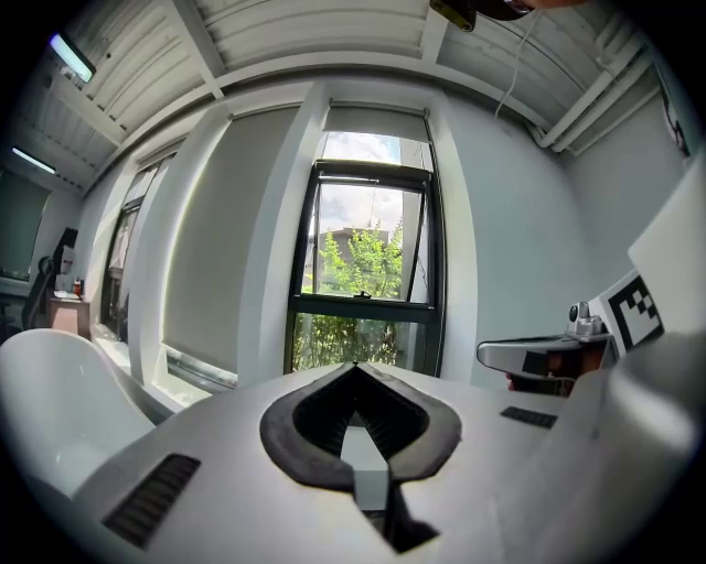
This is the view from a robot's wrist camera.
The spot at pixel 238,362 closer than the spot at pixel 409,174? Return JSON. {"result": true}
The spot at pixel 498,279 closer than the spot at pixel 322,182? Return JSON. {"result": true}
How far is the spot at pixel 392,203 away from the spot at pixel 498,279, in inches? Return JSON. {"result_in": 29.8}
